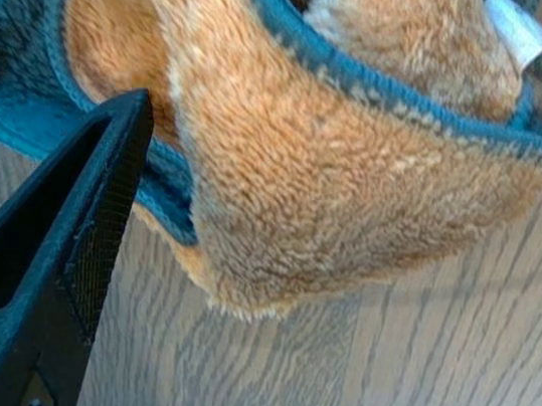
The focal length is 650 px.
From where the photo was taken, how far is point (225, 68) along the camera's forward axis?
108 millimetres

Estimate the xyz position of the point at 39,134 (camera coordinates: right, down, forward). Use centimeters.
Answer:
(-5.7, -1.8, 16.8)

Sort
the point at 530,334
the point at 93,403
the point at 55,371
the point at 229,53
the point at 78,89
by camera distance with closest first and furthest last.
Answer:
the point at 55,371, the point at 229,53, the point at 78,89, the point at 530,334, the point at 93,403

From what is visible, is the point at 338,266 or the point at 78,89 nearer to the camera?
the point at 338,266

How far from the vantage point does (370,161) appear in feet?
0.355

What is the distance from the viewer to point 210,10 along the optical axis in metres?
0.107

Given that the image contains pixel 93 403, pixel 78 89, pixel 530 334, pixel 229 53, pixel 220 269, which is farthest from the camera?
pixel 93 403

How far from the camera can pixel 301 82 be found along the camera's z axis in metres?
0.102

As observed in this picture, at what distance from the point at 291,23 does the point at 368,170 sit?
28 millimetres

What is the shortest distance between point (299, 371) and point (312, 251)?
0.492 feet

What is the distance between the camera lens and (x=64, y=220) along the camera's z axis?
9.0 cm

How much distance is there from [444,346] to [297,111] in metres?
0.162

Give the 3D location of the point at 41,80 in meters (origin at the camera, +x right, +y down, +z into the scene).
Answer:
(-0.059, -0.032, 0.175)

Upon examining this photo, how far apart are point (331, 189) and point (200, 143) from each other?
25 millimetres

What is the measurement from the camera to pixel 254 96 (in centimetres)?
10.7

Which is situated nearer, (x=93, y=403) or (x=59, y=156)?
(x=59, y=156)

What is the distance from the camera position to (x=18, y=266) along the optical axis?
8.9cm

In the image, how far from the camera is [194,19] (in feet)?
0.364

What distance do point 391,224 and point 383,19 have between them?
3.7 cm

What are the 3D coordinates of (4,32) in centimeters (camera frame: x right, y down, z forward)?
(-6.5, -4.2, 16.3)

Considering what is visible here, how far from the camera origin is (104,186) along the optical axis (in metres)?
0.100

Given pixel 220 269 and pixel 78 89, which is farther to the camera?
pixel 78 89

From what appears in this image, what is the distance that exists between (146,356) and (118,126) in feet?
0.557
